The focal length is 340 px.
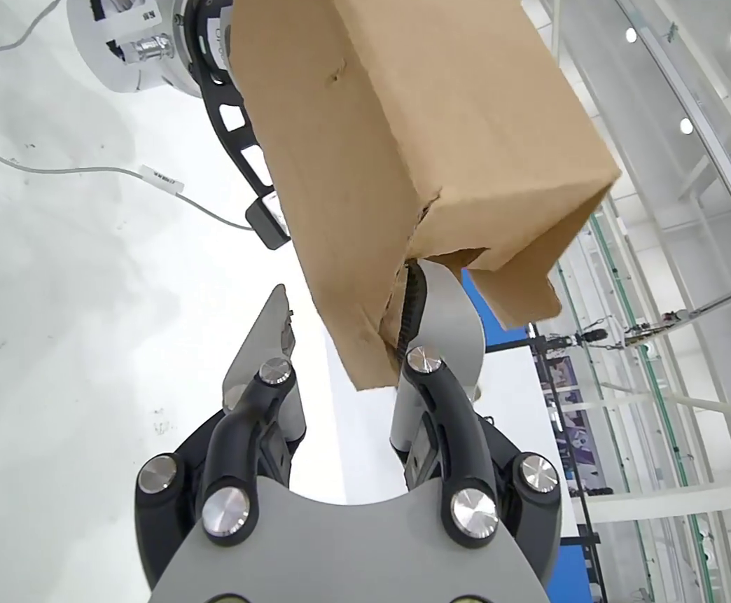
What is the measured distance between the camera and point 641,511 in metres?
2.148

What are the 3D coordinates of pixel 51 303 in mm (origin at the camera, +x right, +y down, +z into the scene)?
(-243, 2, 257)

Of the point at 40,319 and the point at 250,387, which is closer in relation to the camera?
the point at 250,387

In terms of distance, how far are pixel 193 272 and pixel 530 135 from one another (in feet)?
1.254

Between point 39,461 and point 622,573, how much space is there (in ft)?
18.180

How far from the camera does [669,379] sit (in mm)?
3788

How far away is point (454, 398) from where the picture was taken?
8.4cm

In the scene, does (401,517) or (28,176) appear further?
(28,176)

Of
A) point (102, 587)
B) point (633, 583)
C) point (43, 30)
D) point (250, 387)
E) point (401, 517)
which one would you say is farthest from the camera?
point (633, 583)

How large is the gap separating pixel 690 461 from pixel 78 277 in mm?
5442

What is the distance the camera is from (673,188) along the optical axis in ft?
12.362

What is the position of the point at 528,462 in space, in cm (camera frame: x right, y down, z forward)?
(3.5, 3.6, 7.6)

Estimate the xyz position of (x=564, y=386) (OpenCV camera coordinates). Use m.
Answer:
(2.301, 1.016, 4.008)

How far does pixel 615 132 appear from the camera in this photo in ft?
13.098

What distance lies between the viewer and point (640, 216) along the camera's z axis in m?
4.073

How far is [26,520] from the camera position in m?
0.215

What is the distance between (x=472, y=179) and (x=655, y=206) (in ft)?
16.959

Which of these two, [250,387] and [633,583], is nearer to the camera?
[250,387]

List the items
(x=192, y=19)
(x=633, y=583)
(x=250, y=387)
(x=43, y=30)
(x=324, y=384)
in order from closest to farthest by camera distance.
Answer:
(x=250, y=387)
(x=192, y=19)
(x=43, y=30)
(x=324, y=384)
(x=633, y=583)

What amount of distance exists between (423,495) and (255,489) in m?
0.032

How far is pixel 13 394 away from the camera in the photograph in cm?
22.5

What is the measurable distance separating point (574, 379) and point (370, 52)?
4737 millimetres

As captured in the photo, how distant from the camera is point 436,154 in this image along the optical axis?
0.082 m
